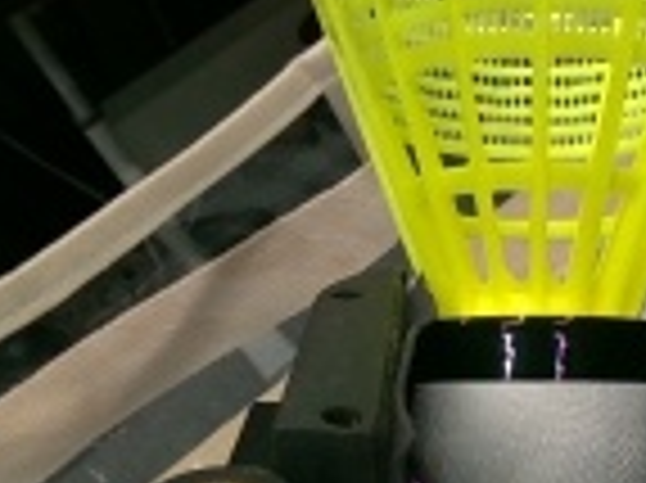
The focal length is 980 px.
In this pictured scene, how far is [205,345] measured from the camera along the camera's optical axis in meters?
0.280

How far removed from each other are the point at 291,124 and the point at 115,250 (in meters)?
0.057

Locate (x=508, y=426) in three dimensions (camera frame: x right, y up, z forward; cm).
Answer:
(1.6, -1.6, 8.5)

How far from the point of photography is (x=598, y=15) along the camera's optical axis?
7.9 centimetres

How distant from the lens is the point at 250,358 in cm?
30.0

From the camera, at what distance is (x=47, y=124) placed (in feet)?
5.767

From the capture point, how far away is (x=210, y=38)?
1677 millimetres

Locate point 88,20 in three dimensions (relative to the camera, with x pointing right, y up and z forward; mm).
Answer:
(-349, 332, 1617)

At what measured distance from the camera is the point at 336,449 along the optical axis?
7.3 cm

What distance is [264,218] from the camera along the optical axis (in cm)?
27.6

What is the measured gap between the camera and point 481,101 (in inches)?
3.18

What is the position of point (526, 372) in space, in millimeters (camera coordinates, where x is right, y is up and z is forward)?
(18, -12, 85)

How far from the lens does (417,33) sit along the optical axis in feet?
0.266
